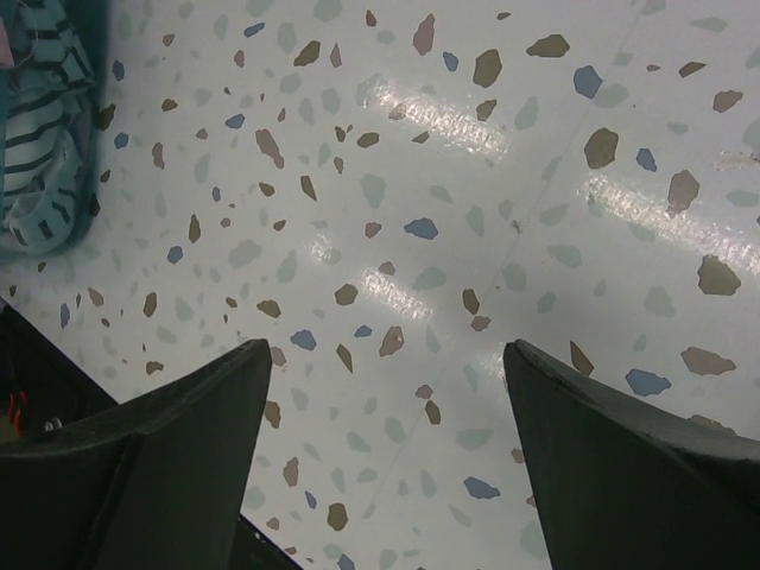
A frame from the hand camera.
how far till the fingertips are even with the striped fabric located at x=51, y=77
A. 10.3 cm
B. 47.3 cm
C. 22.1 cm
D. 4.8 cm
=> C. 22.1 cm
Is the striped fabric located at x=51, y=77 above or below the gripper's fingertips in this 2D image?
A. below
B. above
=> B. above
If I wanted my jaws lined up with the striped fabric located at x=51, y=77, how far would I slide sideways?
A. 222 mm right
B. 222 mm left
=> B. 222 mm left
